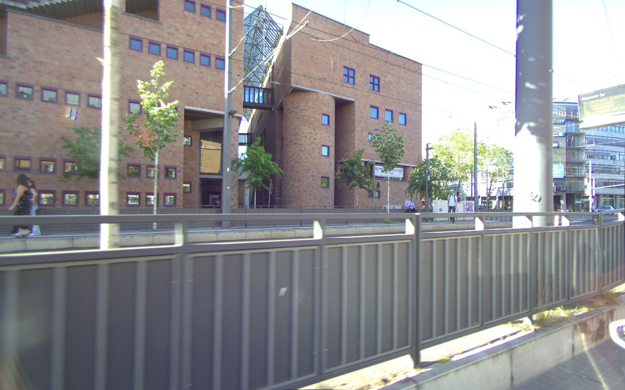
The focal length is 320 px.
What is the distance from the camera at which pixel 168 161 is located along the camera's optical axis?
24.1 metres

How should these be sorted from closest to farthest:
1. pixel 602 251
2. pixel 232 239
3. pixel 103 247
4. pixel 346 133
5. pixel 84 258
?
pixel 602 251, pixel 84 258, pixel 103 247, pixel 232 239, pixel 346 133

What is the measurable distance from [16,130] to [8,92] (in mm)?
2200

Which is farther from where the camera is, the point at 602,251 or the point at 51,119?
the point at 51,119

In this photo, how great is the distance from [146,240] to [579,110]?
11.9m

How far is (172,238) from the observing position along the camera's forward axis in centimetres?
1033

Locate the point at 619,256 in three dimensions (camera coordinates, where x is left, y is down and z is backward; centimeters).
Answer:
(-366, 68, -384)

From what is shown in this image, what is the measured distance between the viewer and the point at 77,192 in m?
21.3

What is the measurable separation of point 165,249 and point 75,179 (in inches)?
644

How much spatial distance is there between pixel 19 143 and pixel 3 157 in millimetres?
1140

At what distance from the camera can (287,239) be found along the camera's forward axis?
11.1 m

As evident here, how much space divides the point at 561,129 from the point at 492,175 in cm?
2194

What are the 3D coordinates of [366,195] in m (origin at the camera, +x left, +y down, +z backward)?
(-6.17, -0.19, -38.43)

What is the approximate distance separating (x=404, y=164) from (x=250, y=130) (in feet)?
133

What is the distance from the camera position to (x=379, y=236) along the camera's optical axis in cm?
1258

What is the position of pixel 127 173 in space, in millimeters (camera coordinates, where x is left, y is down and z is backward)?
(13413, -1633, -22883)

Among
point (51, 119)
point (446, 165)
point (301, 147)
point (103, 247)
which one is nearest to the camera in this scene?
point (103, 247)

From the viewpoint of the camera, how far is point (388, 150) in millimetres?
17821

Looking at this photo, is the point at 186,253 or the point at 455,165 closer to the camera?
the point at 186,253

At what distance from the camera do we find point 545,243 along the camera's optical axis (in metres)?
2.94

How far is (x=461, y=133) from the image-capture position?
262 ft

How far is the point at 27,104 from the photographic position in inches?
790
